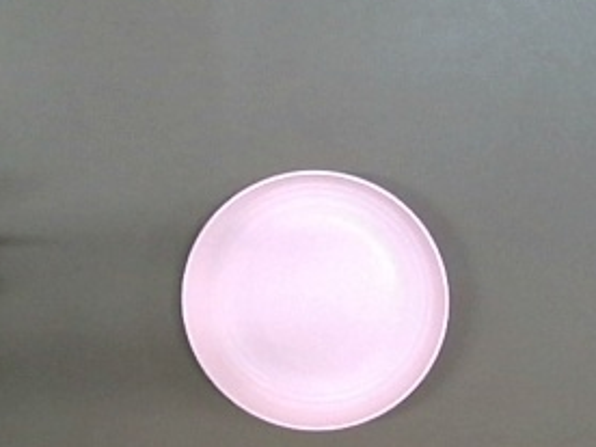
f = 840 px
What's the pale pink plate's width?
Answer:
19.9cm
